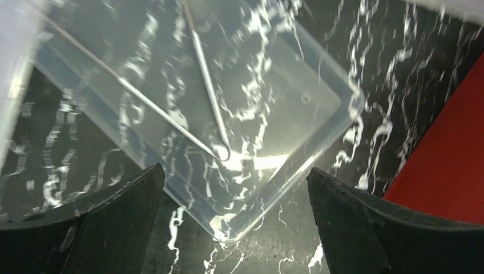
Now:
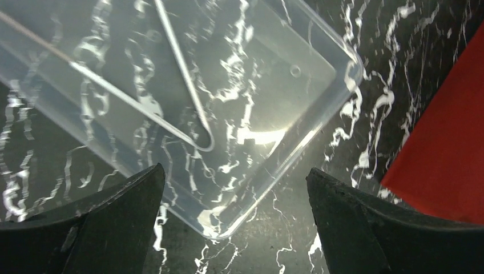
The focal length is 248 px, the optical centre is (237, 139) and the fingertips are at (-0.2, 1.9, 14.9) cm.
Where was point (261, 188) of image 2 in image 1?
[269, 200]
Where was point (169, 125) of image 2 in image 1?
[193, 137]
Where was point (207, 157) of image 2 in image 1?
[223, 168]
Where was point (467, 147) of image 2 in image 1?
[453, 174]
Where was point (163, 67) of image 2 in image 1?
[193, 87]
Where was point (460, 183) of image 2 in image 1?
[446, 205]
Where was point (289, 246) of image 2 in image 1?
[291, 256]
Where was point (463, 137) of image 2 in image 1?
[450, 165]
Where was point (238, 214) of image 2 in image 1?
[246, 222]
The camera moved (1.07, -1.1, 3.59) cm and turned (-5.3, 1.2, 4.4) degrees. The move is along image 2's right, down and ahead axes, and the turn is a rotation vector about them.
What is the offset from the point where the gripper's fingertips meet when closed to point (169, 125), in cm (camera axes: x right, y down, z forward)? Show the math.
Match in image 1: (193, 137)
Lens distortion: small
Corrected for the turn = (193, 137) rotated by (5.3, -1.2, -4.4) degrees = (187, 118)
Parallax in x = 187 - 169 = 18 px
Pixels from centre = 187 - 237 = -50 px
Depth = (focal length · move right - pixels from centre · move ahead) / parallax = (248 · 1.07 - (-50) · 3.59) / 18 = (265.36 - (-179.5)) / 18 = 444.86 / 18 = 24.7 cm
Right of the camera = (x - centre x) · depth / focal length = (169 - 237) · 24.7 / 248 = -6.8 cm
Down from the camera = (y - centre y) · depth / focal length = (125 - 139) · 24.7 / 248 = -1.4 cm
Offset = (right, down, depth) - fingertips = (-6.8, -1.4, 24.7) - (-0.2, 1.9, 14.9) = (-6.6, -3.3, 9.8) cm
Is that point where the fingertips would close? no
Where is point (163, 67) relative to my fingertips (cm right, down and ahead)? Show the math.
Match in image 1: (193, 87)
Lens distortion: small
Corrected for the turn = (193, 87) rotated by (5.3, -1.2, -4.4) degrees = (182, 66)
Parallax in x = 182 - 163 = 19 px
Pixels from centre = 182 - 237 = -55 px
Depth = (focal length · move right - pixels from centre · move ahead) / parallax = (248 · 1.07 - (-55) · 3.59) / 19 = (265.36 - (-197.45)) / 19 = 462.81 / 19 = 24.4 cm
Right of the camera = (x - centre x) · depth / focal length = (163 - 237) · 24.4 / 248 = -7.3 cm
Down from the camera = (y - centre y) · depth / focal length = (67 - 139) · 24.4 / 248 = -7.1 cm
Offset = (right, down, depth) - fingertips = (-7.3, -7.1, 24.4) - (-0.2, 1.9, 14.9) = (-7.1, -9.0, 9.5) cm
Is that point where the fingertips would close? no
